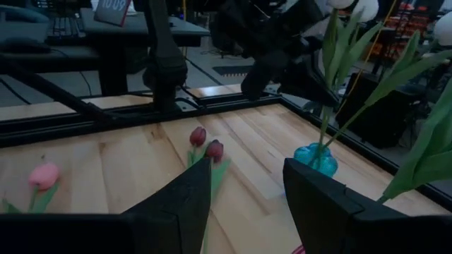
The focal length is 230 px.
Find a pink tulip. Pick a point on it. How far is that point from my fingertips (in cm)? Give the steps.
Where the fingertips would meet: pixel (250, 167), depth ≈ 10.9 cm
Pink tulip: pixel (44, 176), depth ≈ 34.4 cm
Ahead = object depth - fingertip depth = 34.4 - 10.9 = 23.5 cm
Right of the fingertips ≈ -28.8 cm
Down from the fingertips ≈ 5.4 cm
Straight-line distance = sqrt(ahead^2 + right^2 + down^2) = sqrt(23.5^2 + (-28.8)^2 + 5.4^2) = 37.6 cm
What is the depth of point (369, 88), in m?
2.168
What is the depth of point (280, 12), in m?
0.279
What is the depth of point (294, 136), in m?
0.569
